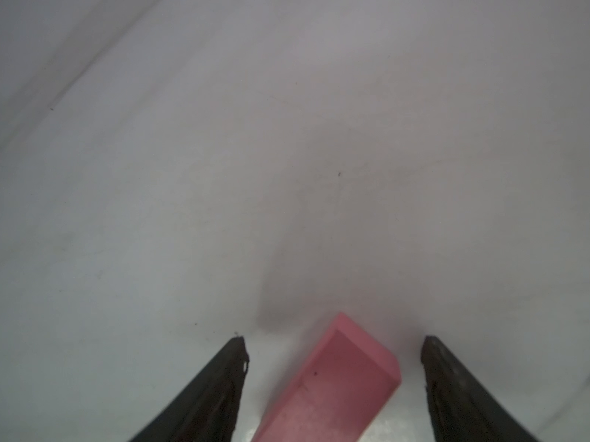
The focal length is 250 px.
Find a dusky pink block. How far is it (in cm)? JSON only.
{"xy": [341, 387], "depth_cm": 8.9}
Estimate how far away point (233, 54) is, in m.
0.109
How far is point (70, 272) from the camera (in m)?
0.119
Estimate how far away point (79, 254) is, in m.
0.119
